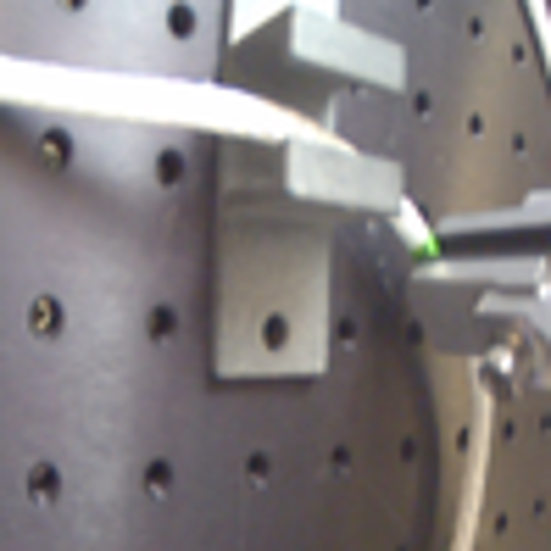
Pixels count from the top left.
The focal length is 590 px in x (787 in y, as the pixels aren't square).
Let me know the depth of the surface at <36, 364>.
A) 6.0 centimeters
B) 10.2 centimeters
B
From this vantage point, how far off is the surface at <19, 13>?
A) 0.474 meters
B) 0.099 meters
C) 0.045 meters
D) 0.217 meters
B
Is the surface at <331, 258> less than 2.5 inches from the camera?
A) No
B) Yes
A
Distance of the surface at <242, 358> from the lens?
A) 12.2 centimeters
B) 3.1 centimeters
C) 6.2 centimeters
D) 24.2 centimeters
A
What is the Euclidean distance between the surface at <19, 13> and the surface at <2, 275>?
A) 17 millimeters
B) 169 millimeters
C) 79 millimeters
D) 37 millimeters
D
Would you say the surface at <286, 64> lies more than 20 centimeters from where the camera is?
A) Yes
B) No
B
